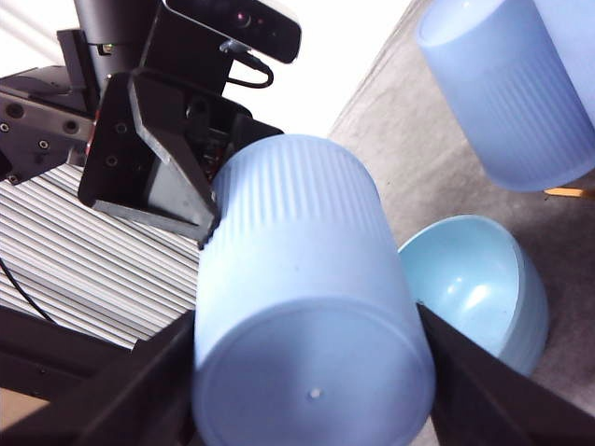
Question: So how far away from us is the bowl at (475, 278) in this picture? Tell me briefly.
Answer: Close to 0.278 m.

Question: I need to know: is the point at (409, 189) nearer the camera than the point at (376, 371) is? (yes/no)
Answer: no

Question: The point at (95, 138) and the bowl at (475, 278): distance? Tell me briefly.
Answer: Approximately 0.237 m.

Question: Between the point at (549, 411) and the point at (355, 249), what's closest to the camera? Tell me briefly.
Answer: Closer: the point at (549, 411)

